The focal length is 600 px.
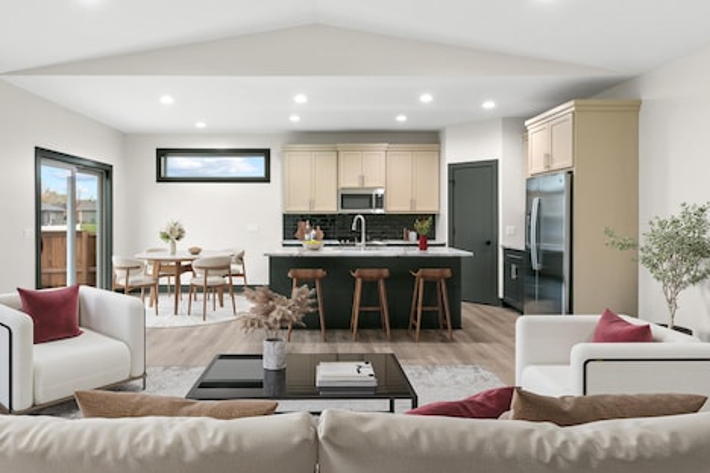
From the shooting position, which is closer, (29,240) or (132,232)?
(29,240)

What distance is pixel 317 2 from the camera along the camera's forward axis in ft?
16.8

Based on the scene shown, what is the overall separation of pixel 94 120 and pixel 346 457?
8.06 m

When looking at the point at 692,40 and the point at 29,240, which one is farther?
the point at 29,240

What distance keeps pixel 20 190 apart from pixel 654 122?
6.14 metres

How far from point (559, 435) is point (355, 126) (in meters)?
7.97

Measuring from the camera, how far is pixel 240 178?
9676 mm

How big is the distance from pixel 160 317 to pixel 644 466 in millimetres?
6728

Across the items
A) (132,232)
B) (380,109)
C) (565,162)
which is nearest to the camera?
(565,162)

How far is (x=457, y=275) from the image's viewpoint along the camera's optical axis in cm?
668

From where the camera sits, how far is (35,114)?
250 inches

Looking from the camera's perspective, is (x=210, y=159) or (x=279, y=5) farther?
(x=210, y=159)

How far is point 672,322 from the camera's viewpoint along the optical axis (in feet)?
16.3

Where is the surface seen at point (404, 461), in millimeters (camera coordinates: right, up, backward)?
(96, -445, -1188)

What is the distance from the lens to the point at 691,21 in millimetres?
4586

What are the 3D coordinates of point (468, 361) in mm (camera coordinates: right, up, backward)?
(963, -1076, -5225)

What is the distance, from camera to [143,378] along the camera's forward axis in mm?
4083

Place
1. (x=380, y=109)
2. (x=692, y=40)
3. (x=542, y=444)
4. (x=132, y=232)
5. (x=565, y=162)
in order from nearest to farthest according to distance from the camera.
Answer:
(x=542, y=444) → (x=692, y=40) → (x=565, y=162) → (x=380, y=109) → (x=132, y=232)

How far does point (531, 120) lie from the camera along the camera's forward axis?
699cm

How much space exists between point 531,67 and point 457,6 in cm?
128

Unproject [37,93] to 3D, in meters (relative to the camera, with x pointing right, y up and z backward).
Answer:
(-3.39, 1.53, -6.28)

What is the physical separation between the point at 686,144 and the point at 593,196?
0.95 m

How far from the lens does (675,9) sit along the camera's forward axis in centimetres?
443
